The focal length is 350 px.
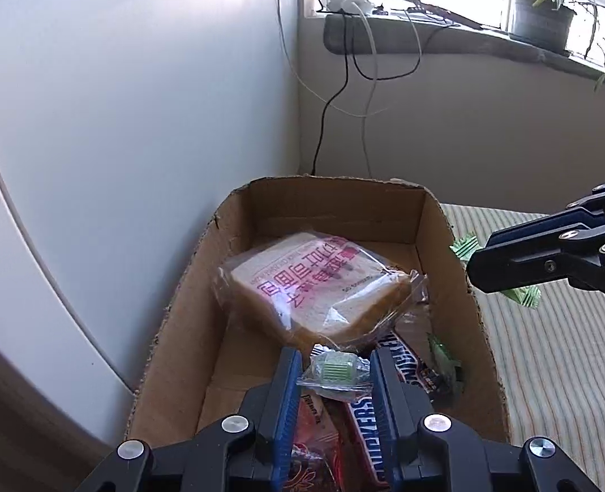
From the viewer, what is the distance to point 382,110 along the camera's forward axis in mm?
602

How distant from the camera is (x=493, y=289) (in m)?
0.124

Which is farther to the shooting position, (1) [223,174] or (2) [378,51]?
(2) [378,51]

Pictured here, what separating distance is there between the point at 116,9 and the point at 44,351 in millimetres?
160

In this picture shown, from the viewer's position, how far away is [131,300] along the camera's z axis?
0.179 m

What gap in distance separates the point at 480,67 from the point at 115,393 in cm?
70.2

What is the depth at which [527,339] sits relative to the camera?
0.729 ft

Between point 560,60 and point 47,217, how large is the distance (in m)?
0.792

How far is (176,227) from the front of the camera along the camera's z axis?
0.762 feet

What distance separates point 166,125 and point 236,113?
0.137m

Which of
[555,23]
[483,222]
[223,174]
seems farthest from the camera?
[555,23]

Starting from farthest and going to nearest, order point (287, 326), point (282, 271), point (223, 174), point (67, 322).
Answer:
point (223, 174)
point (282, 271)
point (287, 326)
point (67, 322)

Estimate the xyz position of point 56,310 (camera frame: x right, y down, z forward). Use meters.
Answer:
(-0.101, 0.024, 0.114)

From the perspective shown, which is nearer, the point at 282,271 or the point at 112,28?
the point at 112,28

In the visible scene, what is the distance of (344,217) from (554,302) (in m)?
0.207

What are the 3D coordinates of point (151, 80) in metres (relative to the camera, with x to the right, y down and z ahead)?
(-0.091, -0.098, 0.177)

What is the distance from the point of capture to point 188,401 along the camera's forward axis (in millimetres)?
180

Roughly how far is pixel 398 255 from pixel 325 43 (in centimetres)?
46.1

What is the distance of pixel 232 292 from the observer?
223 mm

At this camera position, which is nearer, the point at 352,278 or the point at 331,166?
the point at 352,278

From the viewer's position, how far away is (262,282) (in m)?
0.217

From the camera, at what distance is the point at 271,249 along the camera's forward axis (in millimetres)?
247

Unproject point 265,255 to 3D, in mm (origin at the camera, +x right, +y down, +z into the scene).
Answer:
(-26, 6, 240)
